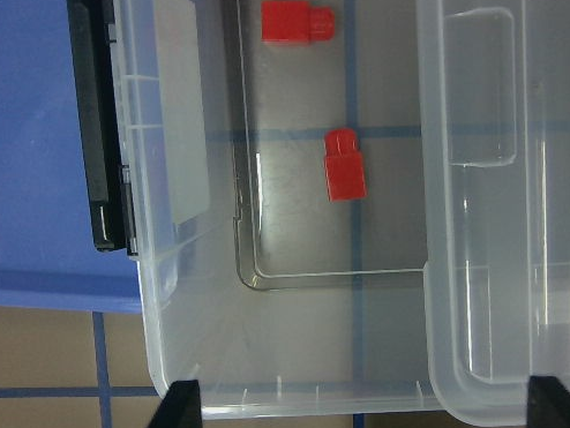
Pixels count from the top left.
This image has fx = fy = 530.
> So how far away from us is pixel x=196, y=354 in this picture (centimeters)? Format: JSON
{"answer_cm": 38.7}
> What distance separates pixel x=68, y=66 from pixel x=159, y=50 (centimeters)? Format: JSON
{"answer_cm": 18.6}
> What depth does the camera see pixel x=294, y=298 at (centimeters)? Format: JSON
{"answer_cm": 49.2}
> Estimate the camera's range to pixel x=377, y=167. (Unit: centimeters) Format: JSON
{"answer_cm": 46.6}
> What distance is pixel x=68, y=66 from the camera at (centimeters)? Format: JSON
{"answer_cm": 47.8}
